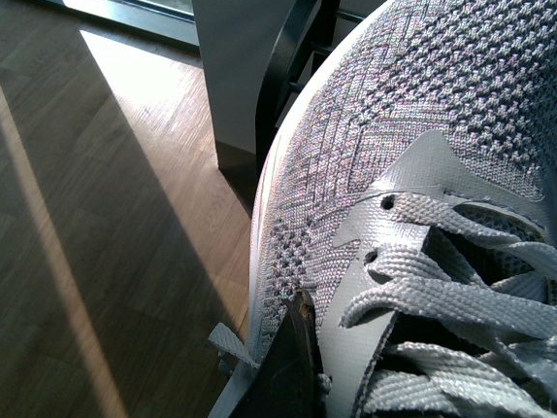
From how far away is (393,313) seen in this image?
70 millimetres

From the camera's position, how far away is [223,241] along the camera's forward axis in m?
0.754

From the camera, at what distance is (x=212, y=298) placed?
0.703 metres

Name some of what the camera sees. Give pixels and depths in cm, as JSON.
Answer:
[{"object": "dark skirting", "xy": [235, 158], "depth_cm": 76.3}]

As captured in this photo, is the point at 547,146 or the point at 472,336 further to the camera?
the point at 547,146

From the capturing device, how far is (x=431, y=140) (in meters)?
0.100

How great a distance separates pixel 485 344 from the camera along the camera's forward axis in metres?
0.071

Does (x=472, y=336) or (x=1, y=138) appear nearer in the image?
(x=472, y=336)

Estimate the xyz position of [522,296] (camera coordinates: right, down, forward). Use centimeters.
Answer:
(5.4, 1.9, 8.4)

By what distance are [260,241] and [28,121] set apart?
954 mm

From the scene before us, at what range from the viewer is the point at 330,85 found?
0.123 meters

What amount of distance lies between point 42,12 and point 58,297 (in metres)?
0.764

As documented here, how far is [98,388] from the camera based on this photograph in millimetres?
638

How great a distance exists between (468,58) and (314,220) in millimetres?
63

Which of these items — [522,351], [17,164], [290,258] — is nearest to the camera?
[522,351]

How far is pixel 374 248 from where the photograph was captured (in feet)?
0.269

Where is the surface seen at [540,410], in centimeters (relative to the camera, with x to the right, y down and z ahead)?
(4.3, 3.3, 6.1)

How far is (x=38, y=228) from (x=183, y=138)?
34.4 cm
